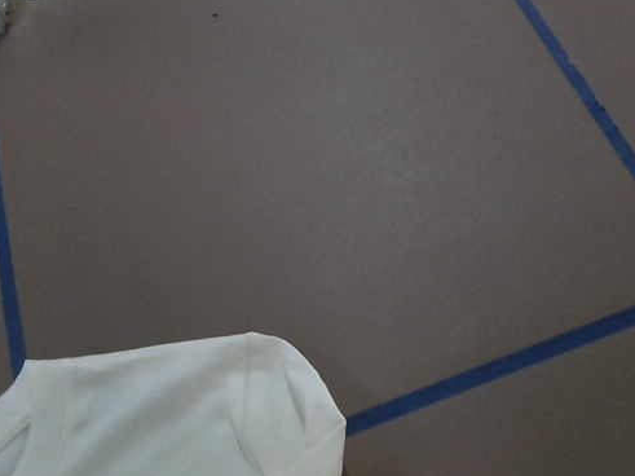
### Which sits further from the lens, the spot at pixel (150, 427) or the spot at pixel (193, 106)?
the spot at pixel (193, 106)

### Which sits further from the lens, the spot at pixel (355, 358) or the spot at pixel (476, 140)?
the spot at pixel (476, 140)

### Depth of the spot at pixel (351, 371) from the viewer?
about 34 cm

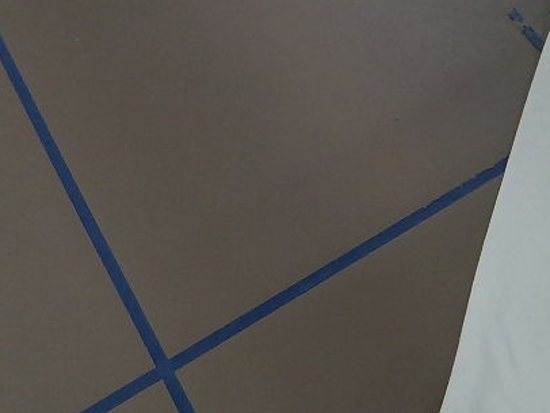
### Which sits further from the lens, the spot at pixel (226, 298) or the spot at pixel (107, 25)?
the spot at pixel (107, 25)

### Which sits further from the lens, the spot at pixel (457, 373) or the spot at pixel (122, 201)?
the spot at pixel (122, 201)

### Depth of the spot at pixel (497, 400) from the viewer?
about 44 cm

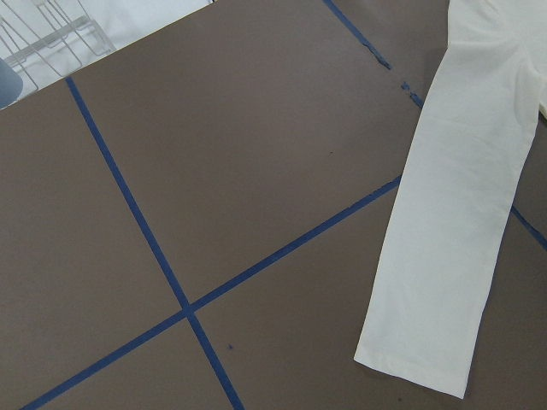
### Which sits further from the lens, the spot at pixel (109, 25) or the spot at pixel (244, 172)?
the spot at pixel (109, 25)

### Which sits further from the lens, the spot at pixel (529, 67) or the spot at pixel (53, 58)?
the spot at pixel (53, 58)

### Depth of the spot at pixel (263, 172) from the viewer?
about 52 cm

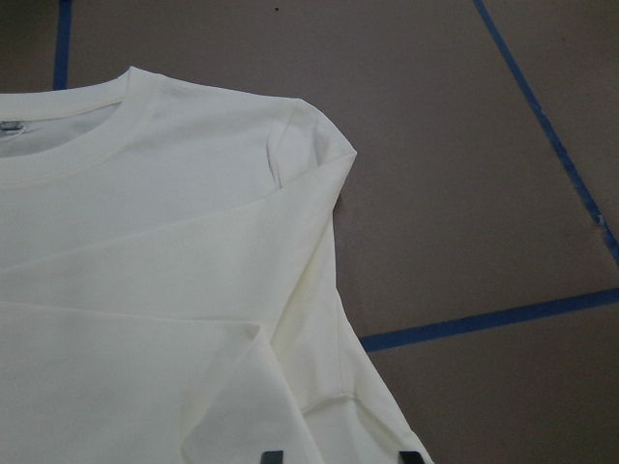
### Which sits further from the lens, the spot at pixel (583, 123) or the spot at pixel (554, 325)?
the spot at pixel (583, 123)

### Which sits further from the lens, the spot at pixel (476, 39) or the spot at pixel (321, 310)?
the spot at pixel (476, 39)

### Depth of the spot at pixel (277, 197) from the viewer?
about 32 cm

